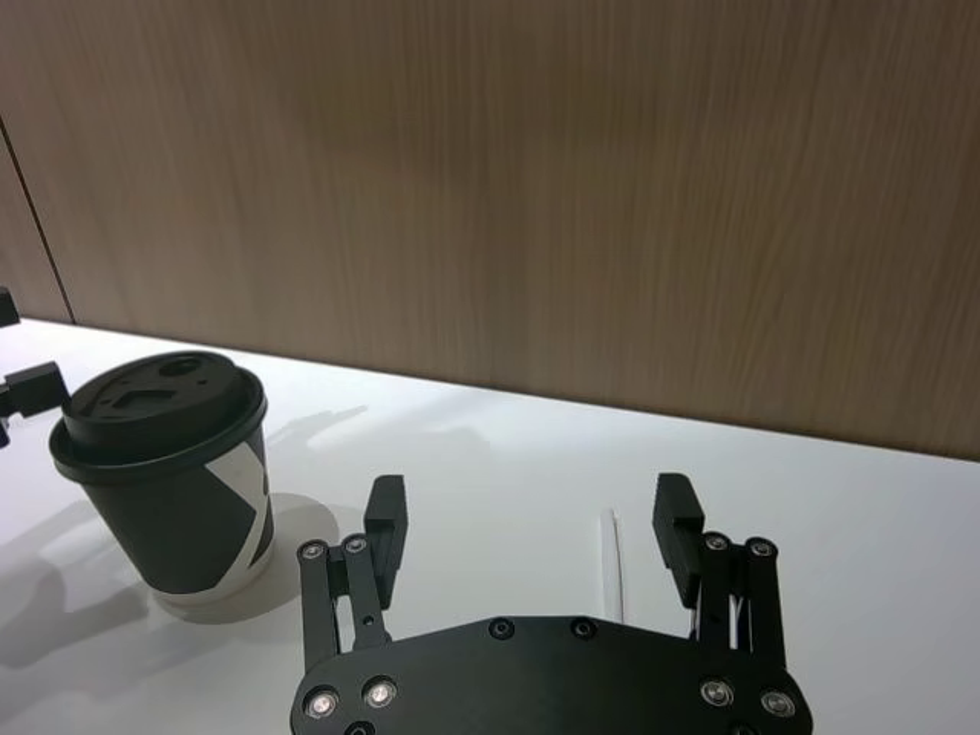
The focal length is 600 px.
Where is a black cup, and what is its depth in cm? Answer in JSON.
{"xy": [158, 437], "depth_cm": 24.8}
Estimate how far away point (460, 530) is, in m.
0.341
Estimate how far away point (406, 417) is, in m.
0.446
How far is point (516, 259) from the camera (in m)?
0.423
